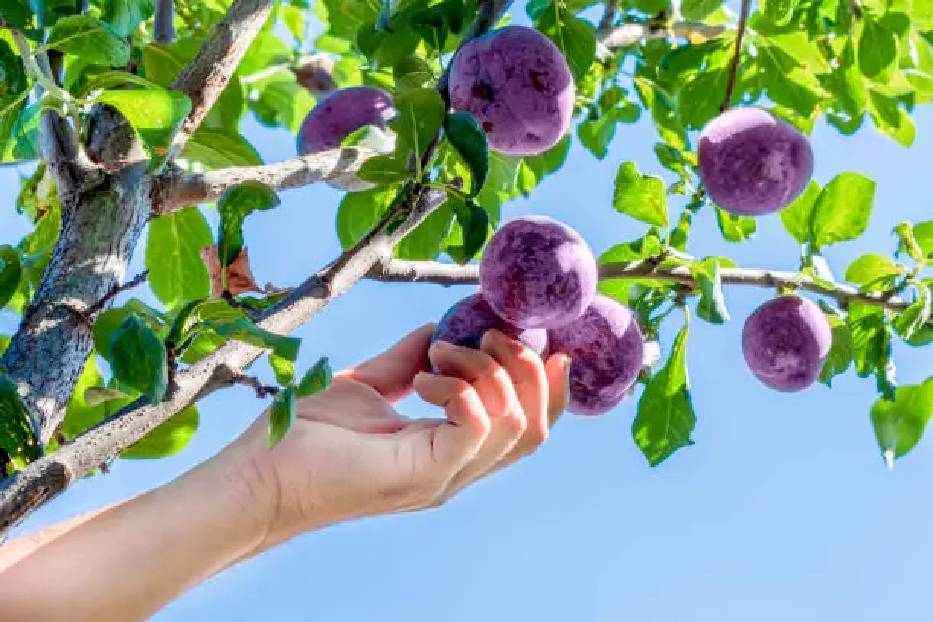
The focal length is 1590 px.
The green leaf located at (666,407) is more remote from the camera than the spot at (69,38) by fifteen centimetres.
The spot at (520,93) is more remote from the camera than the spot at (211,378) by eight centimetres.
The actual distance between the spot at (569,301) and the green leaf located at (666,407) is close to fifteen centimetres.
The depth of the spot at (569,301) is fifty-six centimetres.
From the spot at (211,378) to the spot at (520,93) it is sixteen centimetres.
